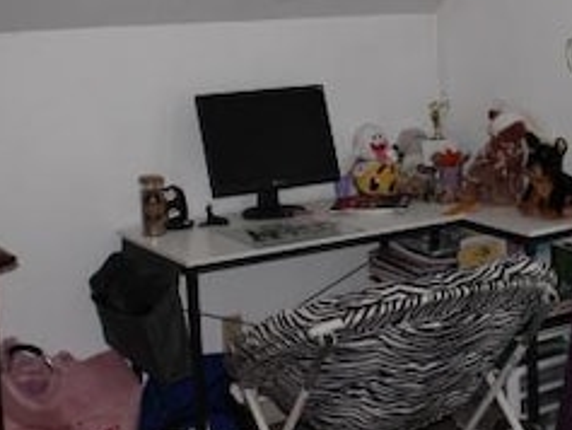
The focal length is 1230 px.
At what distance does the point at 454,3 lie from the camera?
445cm

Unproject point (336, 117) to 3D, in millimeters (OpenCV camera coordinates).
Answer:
(183, -352, 4435)

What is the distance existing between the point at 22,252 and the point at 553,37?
1.83 metres

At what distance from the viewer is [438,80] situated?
15.1 feet

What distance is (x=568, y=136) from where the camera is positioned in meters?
4.01

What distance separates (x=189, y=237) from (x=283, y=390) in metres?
0.81

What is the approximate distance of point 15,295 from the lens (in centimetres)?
398

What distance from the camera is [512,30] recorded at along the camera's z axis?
4.17 m

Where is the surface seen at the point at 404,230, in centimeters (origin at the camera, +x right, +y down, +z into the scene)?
(37, 5, 387)

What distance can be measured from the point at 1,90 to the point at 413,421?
1622mm

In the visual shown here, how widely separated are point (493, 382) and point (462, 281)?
49 cm

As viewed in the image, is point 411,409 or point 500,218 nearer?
point 411,409

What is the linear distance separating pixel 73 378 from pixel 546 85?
1.77 metres

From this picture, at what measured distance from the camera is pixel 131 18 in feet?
13.1

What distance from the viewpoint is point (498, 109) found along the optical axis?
13.7ft

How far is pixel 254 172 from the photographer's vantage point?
4.10m

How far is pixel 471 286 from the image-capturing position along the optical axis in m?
2.97

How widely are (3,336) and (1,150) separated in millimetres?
579

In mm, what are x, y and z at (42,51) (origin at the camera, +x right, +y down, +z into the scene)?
(-746, -506, 3897)
